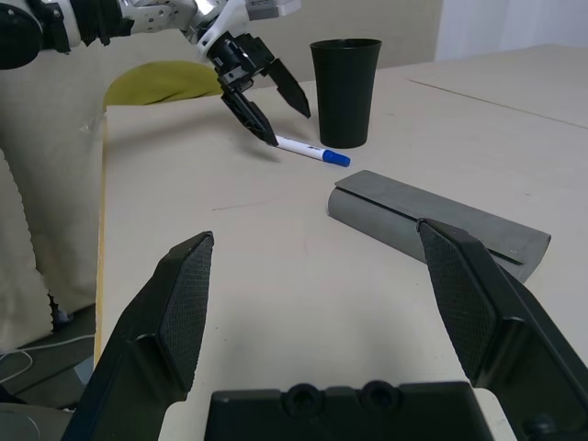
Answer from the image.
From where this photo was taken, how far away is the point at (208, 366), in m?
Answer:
Maybe 0.187 metres.
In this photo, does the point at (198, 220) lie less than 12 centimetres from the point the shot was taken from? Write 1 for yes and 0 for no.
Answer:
0
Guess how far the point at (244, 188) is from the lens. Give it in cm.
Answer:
I'd say 34.6 centimetres.
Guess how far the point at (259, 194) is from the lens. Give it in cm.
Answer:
Its depth is about 33.7 centimetres.
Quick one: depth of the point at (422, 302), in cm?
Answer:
It's about 22.5 centimetres away.
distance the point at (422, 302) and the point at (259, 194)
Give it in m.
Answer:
I'd say 0.175 metres.
